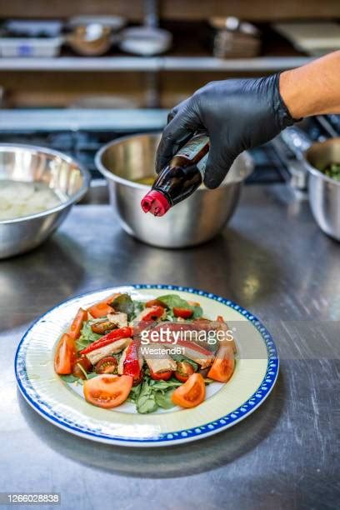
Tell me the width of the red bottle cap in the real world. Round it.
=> Something like 3 centimeters.
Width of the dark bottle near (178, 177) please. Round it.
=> Best guess: 5 centimeters.
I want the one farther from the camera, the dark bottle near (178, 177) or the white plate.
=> It's the dark bottle.
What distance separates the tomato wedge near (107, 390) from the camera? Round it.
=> Its depth is about 103 centimeters.
